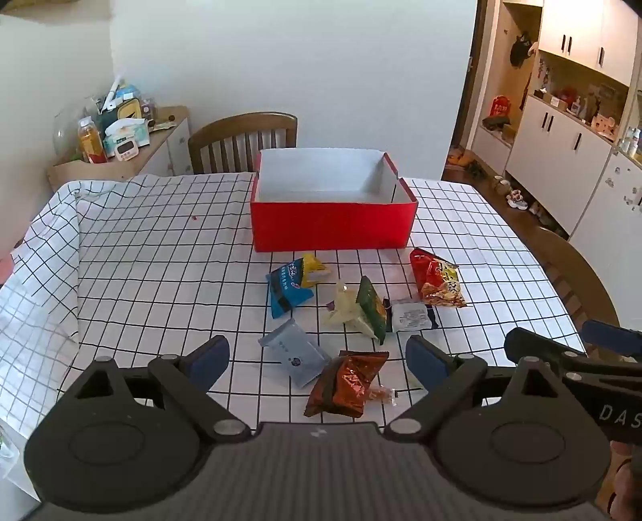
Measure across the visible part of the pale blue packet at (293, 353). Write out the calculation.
Actual size: about 4.9 cm
Endpoints: (281, 364), (309, 339)
Size in pixels = sqrt((309 - 281)^2 + (364 - 339)^2) = 38 px
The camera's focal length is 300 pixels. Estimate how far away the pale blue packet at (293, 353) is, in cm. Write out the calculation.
Depth = focal length * actual size / size in pixels = 300 * 4.9 / 38 = 38.7 cm
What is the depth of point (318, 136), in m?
1.302
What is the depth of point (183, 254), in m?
0.515
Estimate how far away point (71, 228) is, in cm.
52.0
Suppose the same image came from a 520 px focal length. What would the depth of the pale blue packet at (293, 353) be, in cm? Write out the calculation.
Depth = focal length * actual size / size in pixels = 520 * 4.9 / 38 = 67.1 cm
